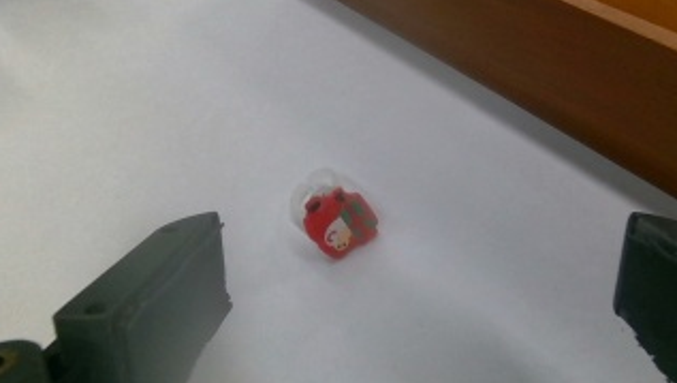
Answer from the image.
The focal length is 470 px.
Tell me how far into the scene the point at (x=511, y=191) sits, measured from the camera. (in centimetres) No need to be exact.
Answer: 16 cm
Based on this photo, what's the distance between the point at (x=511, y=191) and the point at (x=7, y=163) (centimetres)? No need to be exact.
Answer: 21 cm
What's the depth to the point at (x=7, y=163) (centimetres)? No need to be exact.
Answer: 21 cm
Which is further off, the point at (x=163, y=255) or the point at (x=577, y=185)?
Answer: the point at (x=577, y=185)
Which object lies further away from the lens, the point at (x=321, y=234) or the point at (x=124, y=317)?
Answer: the point at (x=321, y=234)
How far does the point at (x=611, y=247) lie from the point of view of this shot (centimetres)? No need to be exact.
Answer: 14 cm
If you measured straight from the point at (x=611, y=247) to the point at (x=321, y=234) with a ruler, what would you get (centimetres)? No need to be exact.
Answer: 9 cm
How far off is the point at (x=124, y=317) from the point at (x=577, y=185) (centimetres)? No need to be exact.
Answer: 15 cm
